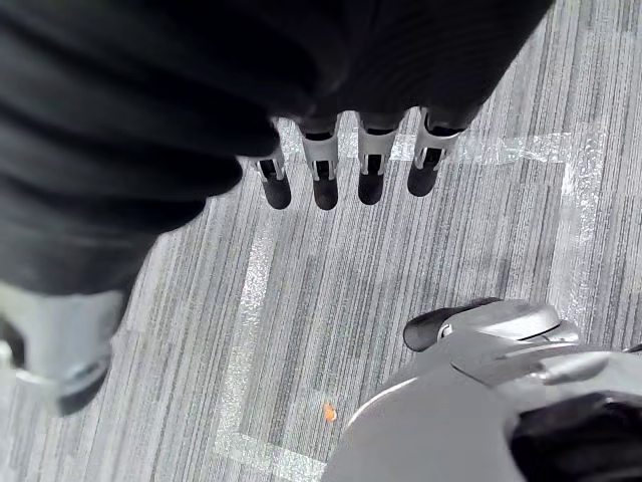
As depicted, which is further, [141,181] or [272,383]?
[272,383]

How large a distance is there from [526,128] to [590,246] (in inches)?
9.17

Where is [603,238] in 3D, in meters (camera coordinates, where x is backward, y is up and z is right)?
(-0.498, 0.023, 0.481)

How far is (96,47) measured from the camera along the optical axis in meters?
0.044

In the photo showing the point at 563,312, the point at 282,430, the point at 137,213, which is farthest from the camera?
the point at 282,430

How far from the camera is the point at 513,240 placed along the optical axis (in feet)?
1.744

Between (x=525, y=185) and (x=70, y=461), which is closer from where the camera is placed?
(x=525, y=185)

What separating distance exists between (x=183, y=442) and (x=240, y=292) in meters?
0.349

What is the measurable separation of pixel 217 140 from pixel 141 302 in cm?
79.8

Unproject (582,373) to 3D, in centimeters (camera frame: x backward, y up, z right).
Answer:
(-13.5, -5.4, 12.1)

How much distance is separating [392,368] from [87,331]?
543 mm

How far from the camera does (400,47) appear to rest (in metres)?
0.062

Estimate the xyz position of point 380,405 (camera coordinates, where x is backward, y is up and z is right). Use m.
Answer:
(-0.152, -0.076, 0.034)

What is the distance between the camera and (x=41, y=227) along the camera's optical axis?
62 millimetres

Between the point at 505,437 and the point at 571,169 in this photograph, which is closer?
the point at 505,437

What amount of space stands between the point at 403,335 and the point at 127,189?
56.2 centimetres

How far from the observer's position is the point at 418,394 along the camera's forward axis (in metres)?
0.147

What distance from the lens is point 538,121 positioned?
21.39 inches

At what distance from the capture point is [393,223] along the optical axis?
1.930ft

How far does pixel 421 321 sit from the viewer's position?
1.727 feet

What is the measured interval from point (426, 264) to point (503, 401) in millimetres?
454

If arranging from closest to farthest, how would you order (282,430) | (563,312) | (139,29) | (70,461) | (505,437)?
(139,29)
(505,437)
(563,312)
(282,430)
(70,461)

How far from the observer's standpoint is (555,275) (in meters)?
0.510
